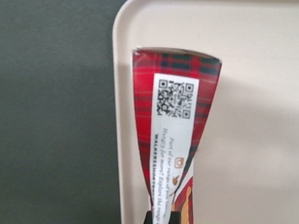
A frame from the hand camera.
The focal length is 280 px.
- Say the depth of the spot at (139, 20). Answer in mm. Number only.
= 227
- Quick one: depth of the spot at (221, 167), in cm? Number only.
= 24.2
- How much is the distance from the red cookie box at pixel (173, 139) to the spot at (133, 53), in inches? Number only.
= 1.7
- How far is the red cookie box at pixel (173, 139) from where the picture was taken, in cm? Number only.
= 12.2
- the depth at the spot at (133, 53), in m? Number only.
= 0.127
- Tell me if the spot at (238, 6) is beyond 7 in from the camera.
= yes
